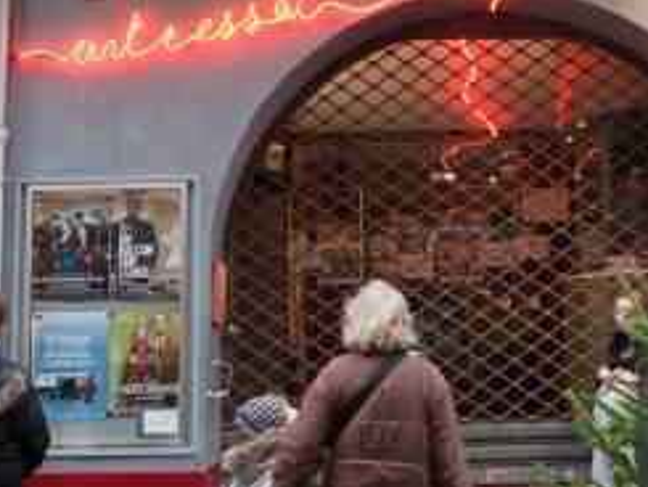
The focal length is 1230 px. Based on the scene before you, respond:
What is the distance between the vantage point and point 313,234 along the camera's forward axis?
29.7ft

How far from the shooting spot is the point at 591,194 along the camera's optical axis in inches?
341

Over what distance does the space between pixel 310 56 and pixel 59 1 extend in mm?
1617

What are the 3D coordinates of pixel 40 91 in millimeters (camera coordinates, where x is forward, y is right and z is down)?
(7920, -1731, -943)

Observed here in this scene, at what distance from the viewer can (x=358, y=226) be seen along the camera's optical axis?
9.08 meters

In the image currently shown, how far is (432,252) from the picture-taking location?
29.5 ft

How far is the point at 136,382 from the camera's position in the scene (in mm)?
7558

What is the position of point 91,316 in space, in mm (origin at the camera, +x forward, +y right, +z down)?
(7651, -1381, 437)

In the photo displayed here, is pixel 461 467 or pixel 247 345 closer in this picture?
pixel 461 467

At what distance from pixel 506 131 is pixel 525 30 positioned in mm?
801

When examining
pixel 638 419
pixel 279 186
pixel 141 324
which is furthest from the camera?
pixel 279 186

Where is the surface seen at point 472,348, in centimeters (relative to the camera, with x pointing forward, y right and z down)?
(854, 103, 73)

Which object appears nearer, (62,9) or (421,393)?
(421,393)

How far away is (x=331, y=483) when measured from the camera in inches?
191

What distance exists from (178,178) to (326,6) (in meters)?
1.42

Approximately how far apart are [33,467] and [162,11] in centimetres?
350

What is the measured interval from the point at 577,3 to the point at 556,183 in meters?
1.52

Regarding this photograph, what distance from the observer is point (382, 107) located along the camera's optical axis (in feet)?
29.0

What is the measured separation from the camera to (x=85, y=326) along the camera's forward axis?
7639 mm

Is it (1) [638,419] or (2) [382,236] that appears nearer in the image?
(1) [638,419]

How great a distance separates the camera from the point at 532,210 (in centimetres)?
882

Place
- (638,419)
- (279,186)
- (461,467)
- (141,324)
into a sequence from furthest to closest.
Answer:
(279,186) > (141,324) > (461,467) > (638,419)

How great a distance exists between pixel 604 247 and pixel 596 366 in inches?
33.1
